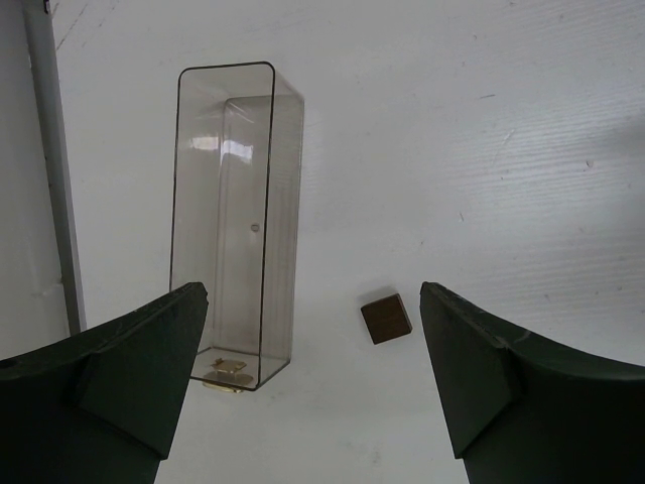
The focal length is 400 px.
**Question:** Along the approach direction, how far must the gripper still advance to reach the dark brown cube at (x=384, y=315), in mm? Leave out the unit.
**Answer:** 65

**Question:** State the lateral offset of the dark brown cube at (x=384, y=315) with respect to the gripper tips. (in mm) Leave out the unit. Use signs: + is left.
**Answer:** -50

